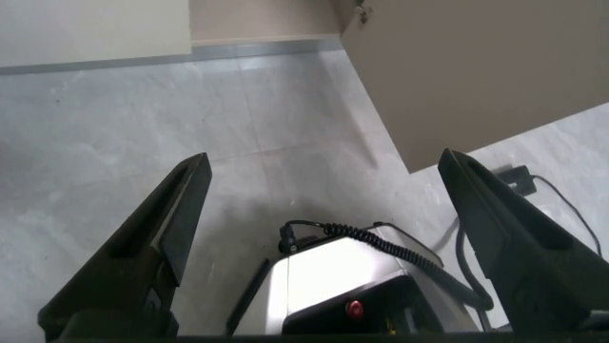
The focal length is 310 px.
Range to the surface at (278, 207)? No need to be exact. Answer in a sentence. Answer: The surface at (278, 207) lies at roughly 0.75 meters from the camera.
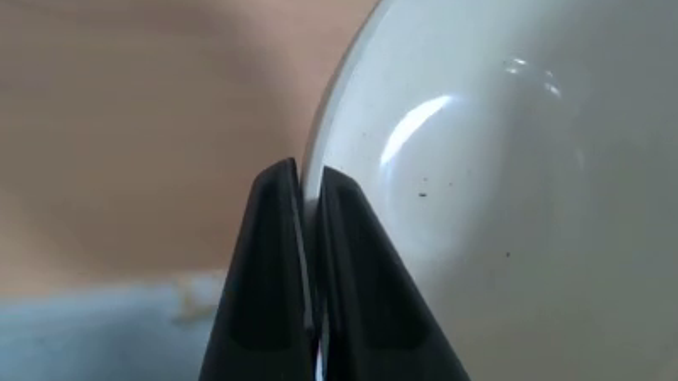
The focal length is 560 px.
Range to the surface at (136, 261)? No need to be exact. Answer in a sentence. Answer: The surface at (136, 261) lies at roughly 0.16 meters from the camera.
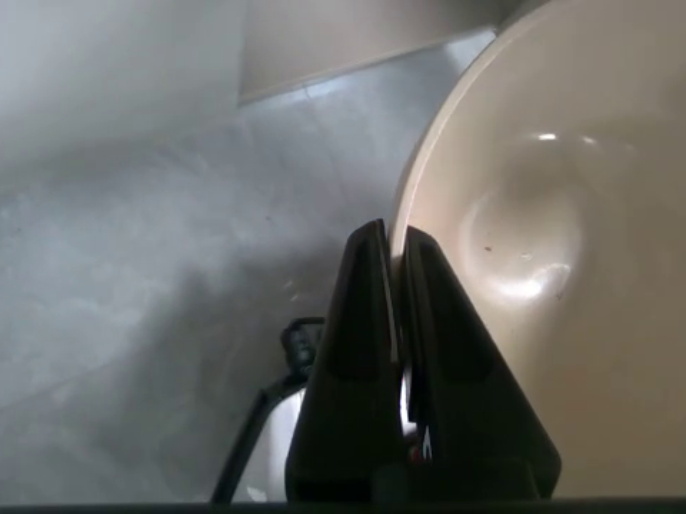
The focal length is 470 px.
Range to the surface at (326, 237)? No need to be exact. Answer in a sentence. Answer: The surface at (326, 237) lies at roughly 0.65 meters from the camera.
